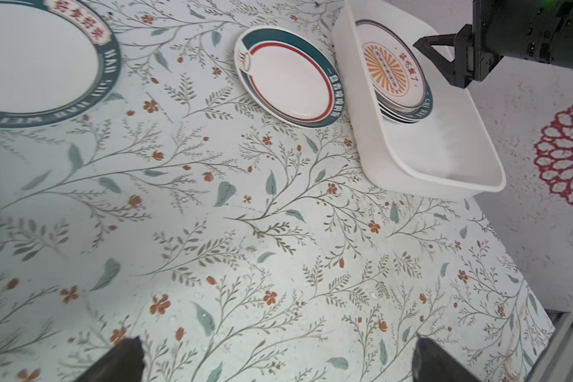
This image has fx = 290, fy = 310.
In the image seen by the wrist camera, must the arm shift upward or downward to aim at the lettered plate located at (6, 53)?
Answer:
up
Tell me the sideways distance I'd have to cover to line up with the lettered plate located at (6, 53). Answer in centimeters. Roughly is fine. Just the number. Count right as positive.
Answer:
-27
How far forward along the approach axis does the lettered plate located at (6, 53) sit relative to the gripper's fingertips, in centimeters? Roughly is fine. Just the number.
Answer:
24
